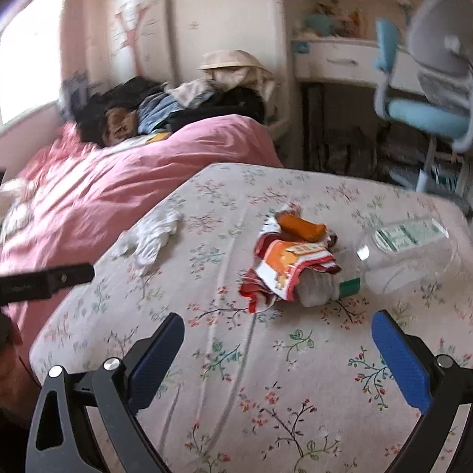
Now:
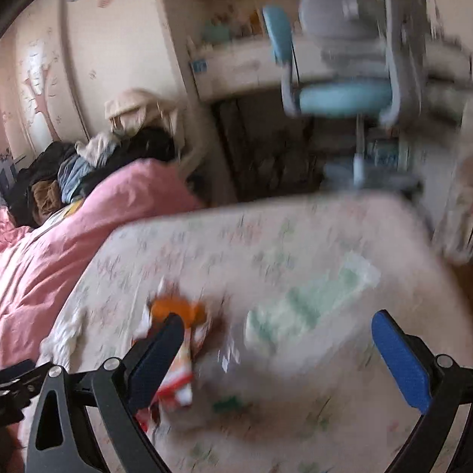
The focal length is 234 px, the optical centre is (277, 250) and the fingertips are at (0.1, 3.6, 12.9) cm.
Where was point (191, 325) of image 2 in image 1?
[314, 238]
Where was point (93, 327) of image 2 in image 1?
[190, 231]
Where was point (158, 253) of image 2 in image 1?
[266, 189]
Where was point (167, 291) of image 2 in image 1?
[292, 211]
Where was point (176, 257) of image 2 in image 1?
[284, 196]
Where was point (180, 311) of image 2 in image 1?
[304, 227]
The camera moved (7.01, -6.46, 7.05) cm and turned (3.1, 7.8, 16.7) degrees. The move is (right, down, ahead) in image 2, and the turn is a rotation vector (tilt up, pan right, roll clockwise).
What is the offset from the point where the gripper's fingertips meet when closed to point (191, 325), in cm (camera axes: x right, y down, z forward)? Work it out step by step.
Same point in image 1: (314, 238)
Lens distortion: too large to triangulate
Depth ≈ 16.9 cm
Right of the camera ≈ -6.9 cm
Down from the camera ≈ 6.0 cm
Offset = (right, down, depth) - fingertips = (-6.9, 6.0, 16.9) - (0.1, 3.6, 12.9) = (-7.0, 2.4, 4.0) cm
Between the fingers? no
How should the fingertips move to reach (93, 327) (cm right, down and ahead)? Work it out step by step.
Same point in image 1: (190, 231)
Lens distortion: too large to triangulate
Depth ≈ 20.5 cm
Right of the camera ≈ -22.4 cm
Down from the camera ≈ 9.5 cm
Offset = (right, down, depth) - fingertips = (-22.4, 9.5, 20.5) - (0.1, 3.6, 12.9) = (-22.5, 5.9, 7.6) cm
Between the fingers? no
